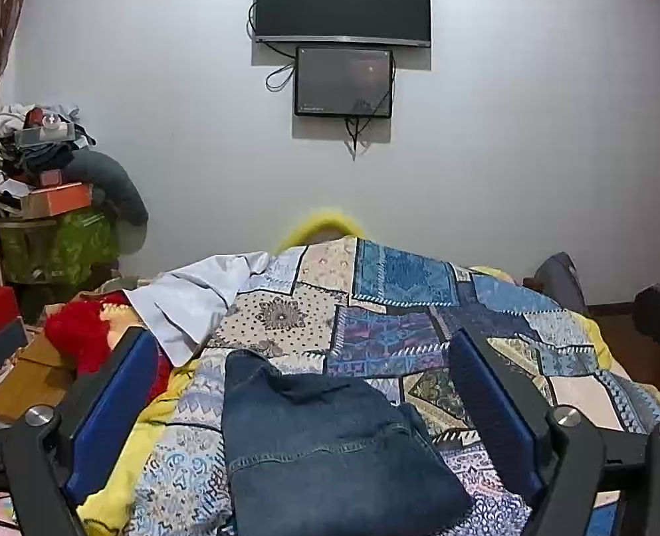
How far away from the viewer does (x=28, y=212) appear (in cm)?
121.3

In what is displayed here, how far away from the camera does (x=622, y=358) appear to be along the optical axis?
1.57 meters

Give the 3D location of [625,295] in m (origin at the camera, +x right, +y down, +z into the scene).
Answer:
(1.743, 0.217, 1.945)

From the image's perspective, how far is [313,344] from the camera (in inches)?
29.90

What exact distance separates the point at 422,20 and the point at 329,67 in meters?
0.45

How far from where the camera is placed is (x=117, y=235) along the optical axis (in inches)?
68.85

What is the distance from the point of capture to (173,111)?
161.0cm

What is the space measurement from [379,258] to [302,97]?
856mm

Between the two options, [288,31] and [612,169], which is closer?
[288,31]

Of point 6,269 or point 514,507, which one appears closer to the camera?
point 514,507

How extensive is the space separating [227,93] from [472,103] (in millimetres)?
1072

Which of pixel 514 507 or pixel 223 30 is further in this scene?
pixel 223 30

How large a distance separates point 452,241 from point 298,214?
71.4 cm

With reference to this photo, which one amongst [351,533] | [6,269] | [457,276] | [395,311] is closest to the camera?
[351,533]

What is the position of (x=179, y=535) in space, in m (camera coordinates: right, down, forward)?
(-0.152, 0.292, 0.346)

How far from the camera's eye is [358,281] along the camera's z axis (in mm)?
968

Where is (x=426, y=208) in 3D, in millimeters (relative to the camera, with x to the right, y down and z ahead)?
(430, -259, 1771)

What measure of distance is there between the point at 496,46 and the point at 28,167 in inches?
81.25

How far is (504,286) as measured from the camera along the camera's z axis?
0.97m

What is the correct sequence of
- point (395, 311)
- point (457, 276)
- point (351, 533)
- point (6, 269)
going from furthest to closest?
point (6, 269) > point (457, 276) > point (395, 311) > point (351, 533)

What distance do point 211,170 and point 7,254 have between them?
3.277ft

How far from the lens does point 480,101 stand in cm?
160.7

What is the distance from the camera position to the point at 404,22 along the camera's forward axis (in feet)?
4.72
